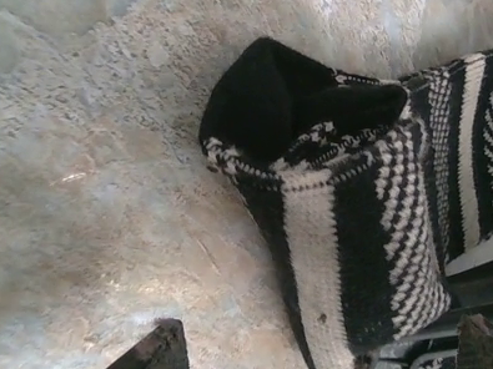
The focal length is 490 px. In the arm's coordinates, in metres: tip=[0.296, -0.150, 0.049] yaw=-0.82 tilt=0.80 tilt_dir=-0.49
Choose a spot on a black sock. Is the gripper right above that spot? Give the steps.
Black sock: pixel (358, 202)
Spot straight below the gripper: (206, 278)
Error right in the image ≈ 0.010 m
Error up in the image ≈ 0.027 m
Image right, in the arm's axes = (cos(yaw), sin(yaw)) = (cos(-0.82), sin(-0.82)) = (0.682, -0.731)
Image up, in the arm's axes = (-sin(yaw), cos(yaw)) = (0.731, 0.682)
Move = error right * image right + error up * image up = 0.010 * (0.682, -0.731) + 0.027 * (0.731, 0.682) = (0.027, 0.011) m
Goal = tip + move = (0.296, -0.150) + (0.027, 0.011) = (0.323, -0.139) m
Length of the move = sqrt(0.027^2 + 0.011^2) = 0.029 m
Lined up (within 0.02 m)? 0.029 >= 0.02, so no
